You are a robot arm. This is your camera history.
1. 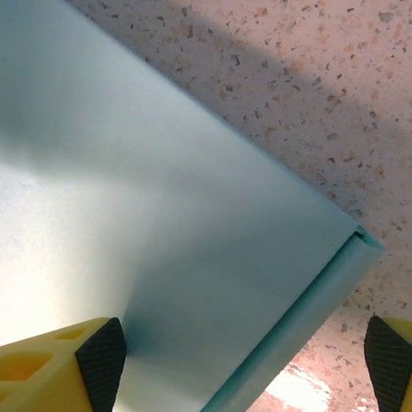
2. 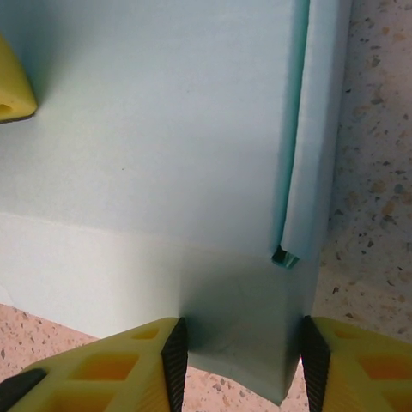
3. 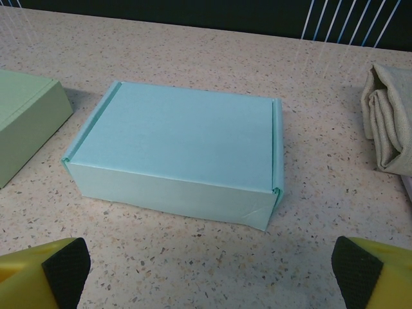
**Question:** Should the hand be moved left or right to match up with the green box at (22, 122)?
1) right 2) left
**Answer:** 2)

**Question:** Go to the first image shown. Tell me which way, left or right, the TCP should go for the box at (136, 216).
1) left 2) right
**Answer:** 1)

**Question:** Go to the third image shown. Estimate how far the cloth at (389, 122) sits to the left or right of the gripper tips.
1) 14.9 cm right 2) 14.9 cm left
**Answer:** 1)

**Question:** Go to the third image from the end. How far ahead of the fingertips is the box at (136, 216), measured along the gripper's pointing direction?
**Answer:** 1.3 cm

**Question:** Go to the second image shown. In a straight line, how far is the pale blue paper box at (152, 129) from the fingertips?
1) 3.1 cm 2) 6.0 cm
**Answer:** 2)

